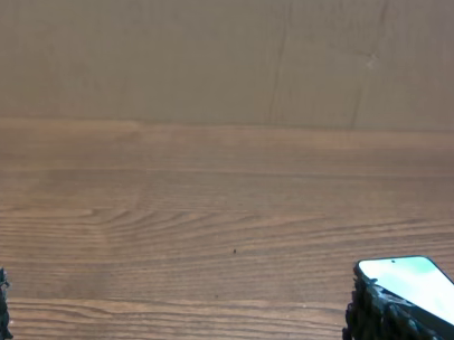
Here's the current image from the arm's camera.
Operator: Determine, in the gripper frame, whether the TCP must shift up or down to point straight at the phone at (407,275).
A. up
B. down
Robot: B. down
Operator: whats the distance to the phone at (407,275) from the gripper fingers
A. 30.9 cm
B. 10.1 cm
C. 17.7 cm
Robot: A. 30.9 cm
